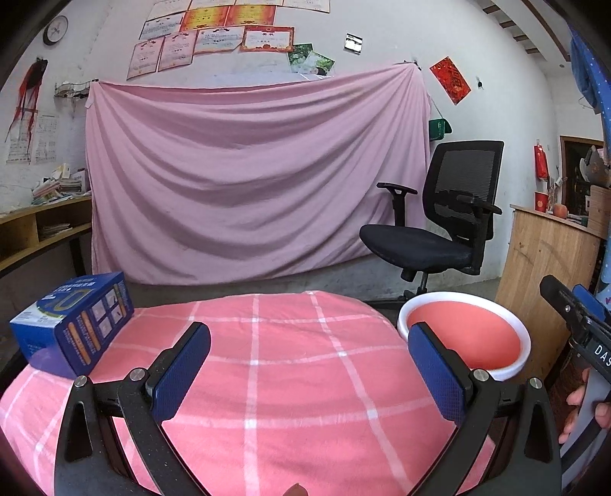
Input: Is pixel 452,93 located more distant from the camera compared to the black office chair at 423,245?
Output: yes
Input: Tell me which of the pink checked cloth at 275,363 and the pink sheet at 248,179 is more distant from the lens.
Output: pink sheet
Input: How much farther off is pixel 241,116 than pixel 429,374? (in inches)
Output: 32.2
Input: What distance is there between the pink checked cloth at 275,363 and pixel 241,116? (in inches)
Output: 40.7
